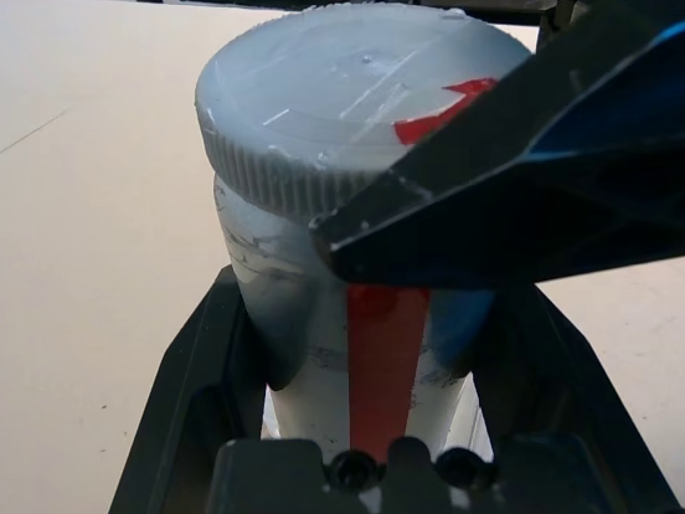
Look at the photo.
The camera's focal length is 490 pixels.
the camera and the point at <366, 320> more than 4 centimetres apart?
Yes
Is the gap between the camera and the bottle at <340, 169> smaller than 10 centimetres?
Yes
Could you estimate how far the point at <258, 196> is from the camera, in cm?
6.9 centimetres
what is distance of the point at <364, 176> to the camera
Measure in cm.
6.2 centimetres
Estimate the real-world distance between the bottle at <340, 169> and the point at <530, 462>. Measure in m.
0.044 metres
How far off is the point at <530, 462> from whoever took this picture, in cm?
6.2 centimetres
